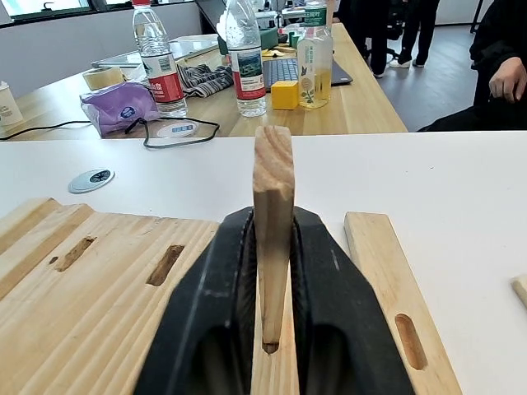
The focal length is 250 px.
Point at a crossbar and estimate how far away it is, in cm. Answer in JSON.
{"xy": [272, 185], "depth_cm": 7.3}
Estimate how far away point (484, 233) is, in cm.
21.6
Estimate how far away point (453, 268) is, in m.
0.194
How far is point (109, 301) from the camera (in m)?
0.173
